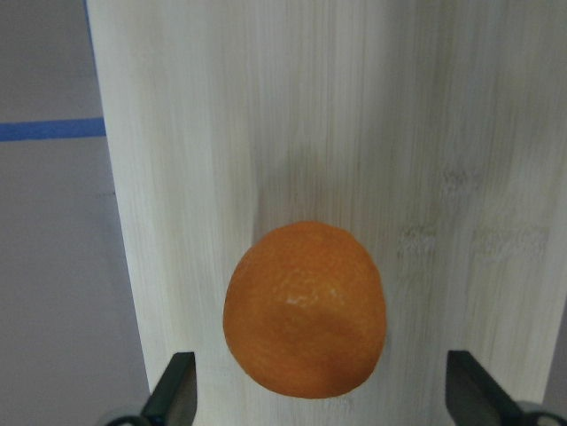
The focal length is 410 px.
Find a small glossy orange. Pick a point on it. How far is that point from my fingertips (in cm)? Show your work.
Where the fingertips would meet: pixel (317, 361), depth ≈ 16.0 cm
Small glossy orange: pixel (305, 309), depth ≈ 13.0 cm
Forward = object depth − fingertip depth = 13.0 − 16.0 = -3.0 cm
Right of the fingertips ≈ -0.6 cm
Down from the fingertips ≈ -2.8 cm
Total distance = √(forward² + right² + down²) = √((-3.0)² + (-0.6)² + (-2.8)²) = 4.1 cm
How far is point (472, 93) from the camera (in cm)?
15.4
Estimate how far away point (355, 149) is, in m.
0.164
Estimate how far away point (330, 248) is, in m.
0.144
